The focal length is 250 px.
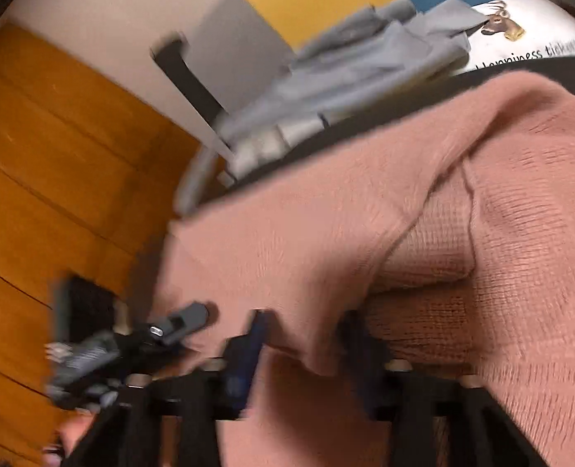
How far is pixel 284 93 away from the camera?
0.56 metres

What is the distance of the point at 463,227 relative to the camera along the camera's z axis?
0.09 metres

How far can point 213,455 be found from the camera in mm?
39

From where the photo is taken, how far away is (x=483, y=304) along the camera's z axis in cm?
7.7

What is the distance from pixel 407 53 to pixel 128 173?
47.67 inches

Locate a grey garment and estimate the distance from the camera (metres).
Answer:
(366, 67), 0.407 metres

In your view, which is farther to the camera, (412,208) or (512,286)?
(412,208)

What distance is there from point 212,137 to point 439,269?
88.5 cm

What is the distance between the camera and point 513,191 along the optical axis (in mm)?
82

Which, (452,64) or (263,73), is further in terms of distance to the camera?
(263,73)

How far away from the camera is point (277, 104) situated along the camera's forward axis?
22.97 inches

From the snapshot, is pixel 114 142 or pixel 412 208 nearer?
pixel 412 208

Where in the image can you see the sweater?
(531,208)

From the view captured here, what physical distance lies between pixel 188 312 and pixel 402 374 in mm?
175

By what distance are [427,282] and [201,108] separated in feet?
3.71

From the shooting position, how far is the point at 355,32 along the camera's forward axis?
435 mm

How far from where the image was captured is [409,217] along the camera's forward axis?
0.363 feet

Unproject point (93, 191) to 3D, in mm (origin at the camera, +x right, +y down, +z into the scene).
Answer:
(-881, -205, 895)

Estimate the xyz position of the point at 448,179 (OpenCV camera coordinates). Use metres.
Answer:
(0.082, -0.029, 0.110)
